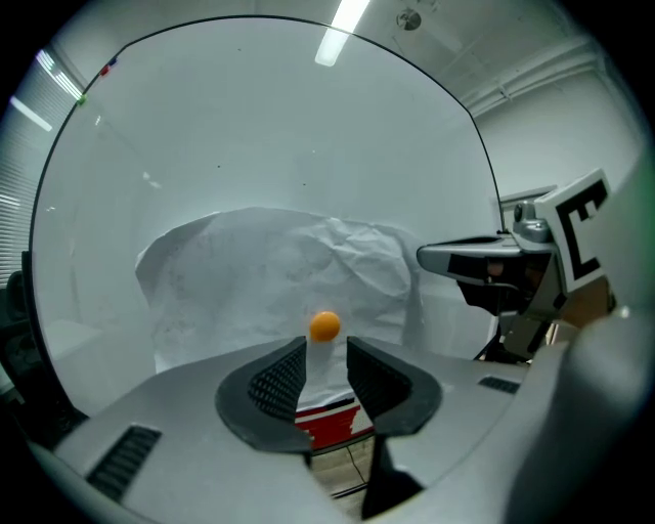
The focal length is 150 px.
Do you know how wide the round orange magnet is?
Edge to edge, the round orange magnet spans 2.9 cm.
